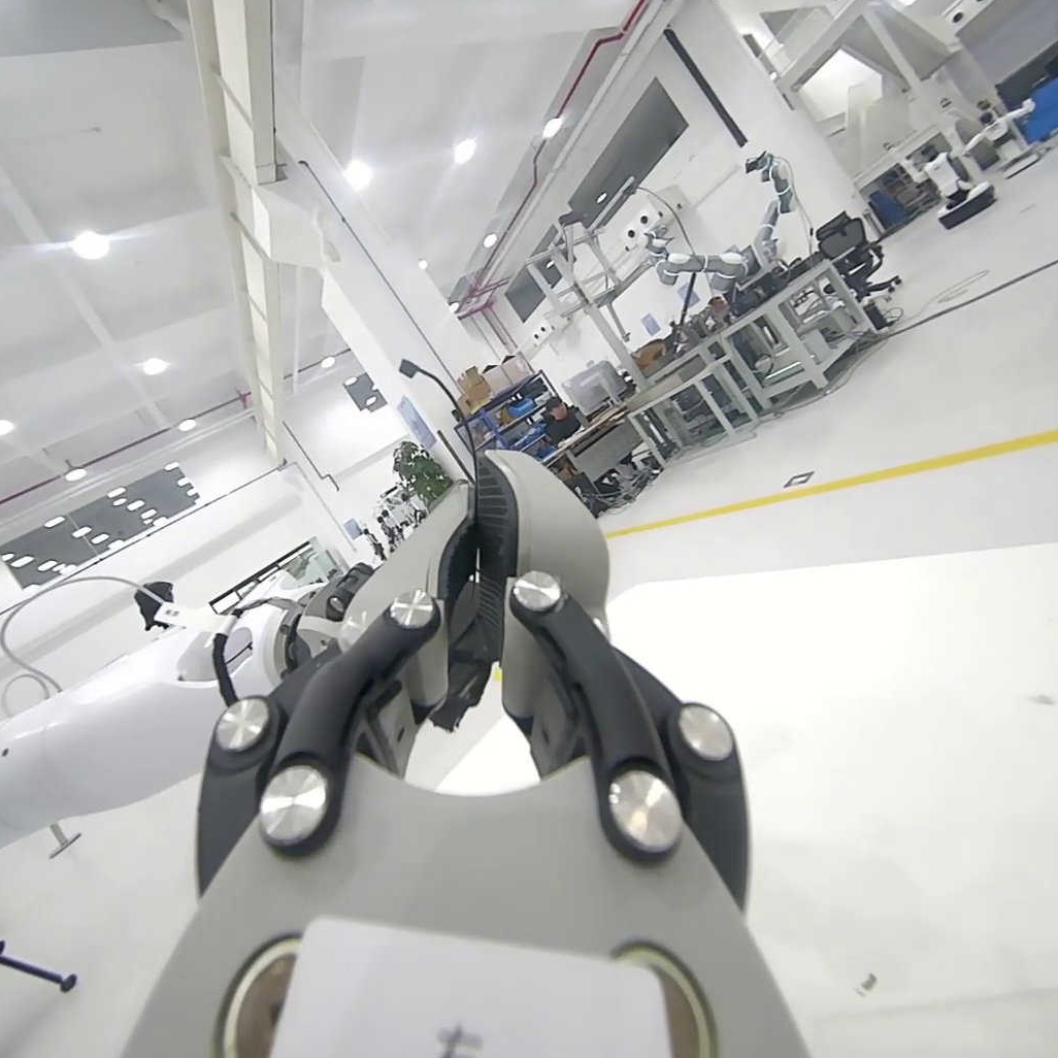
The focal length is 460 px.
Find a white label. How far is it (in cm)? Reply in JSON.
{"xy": [372, 991], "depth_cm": 4.4}
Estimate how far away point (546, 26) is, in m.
3.46
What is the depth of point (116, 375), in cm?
461.2
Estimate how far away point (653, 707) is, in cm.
7.2
